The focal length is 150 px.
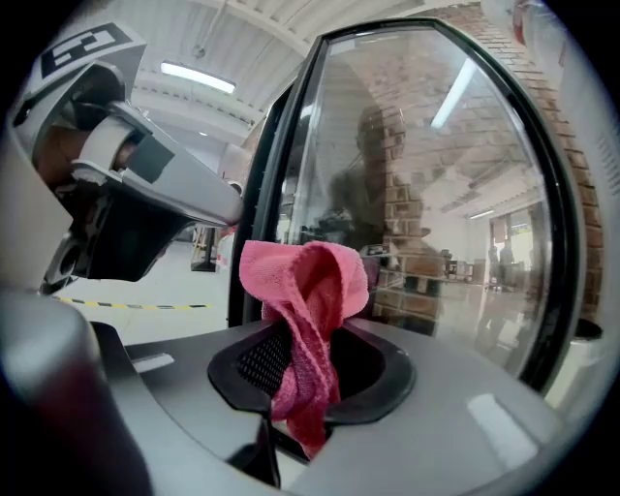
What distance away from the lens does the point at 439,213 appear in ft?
1.200

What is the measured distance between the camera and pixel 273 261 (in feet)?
0.371

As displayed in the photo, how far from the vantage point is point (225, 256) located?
110.8 cm

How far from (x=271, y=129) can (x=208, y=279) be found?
1374 millimetres

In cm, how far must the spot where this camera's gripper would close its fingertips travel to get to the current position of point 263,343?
4.2

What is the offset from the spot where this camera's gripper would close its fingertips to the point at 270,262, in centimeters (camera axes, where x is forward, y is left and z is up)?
(0.6, 2.6, 4.0)

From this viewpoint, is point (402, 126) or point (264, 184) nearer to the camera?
point (264, 184)

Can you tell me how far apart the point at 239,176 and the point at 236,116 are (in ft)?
4.924

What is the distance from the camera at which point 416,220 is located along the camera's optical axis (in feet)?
1.364

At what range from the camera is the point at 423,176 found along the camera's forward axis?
0.399 metres

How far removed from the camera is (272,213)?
169 mm

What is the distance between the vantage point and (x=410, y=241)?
1.392ft

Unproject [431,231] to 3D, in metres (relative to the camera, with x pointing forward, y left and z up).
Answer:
(0.380, -0.370, 0.043)

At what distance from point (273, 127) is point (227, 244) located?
3.227 feet

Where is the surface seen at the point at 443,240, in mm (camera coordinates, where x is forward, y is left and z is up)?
(354, -393, 13)

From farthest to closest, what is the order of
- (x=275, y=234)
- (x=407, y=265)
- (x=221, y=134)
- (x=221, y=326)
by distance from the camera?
(x=221, y=134) → (x=221, y=326) → (x=407, y=265) → (x=275, y=234)

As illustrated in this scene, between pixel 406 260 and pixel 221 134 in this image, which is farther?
pixel 221 134

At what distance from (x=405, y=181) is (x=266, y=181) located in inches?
19.40

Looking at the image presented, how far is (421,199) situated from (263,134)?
63.6 cm

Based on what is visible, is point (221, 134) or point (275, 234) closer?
point (275, 234)

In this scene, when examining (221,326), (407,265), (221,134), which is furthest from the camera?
(221,134)

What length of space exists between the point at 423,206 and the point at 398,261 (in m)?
0.197

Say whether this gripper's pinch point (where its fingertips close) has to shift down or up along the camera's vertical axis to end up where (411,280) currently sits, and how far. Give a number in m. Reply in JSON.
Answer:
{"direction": "down", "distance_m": 0.060}

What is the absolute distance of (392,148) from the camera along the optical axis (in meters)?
0.475

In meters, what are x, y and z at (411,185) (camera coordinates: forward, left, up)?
(0.429, -0.341, 0.206)

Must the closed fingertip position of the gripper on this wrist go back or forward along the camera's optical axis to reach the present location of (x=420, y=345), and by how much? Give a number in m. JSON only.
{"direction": "back", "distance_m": 0.058}

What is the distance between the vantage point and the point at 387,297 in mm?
453
